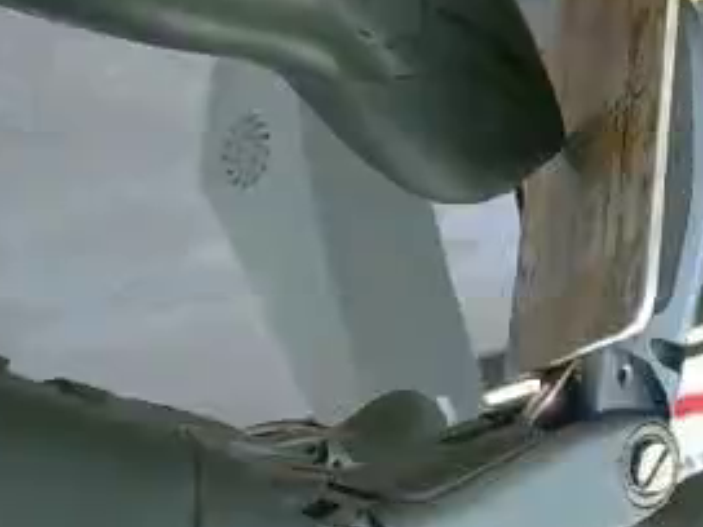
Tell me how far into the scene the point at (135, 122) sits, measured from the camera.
Depth: 2.55 m.
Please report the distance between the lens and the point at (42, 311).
Approximately 3.83 m.
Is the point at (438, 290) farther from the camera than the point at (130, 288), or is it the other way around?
Farther: the point at (130, 288)
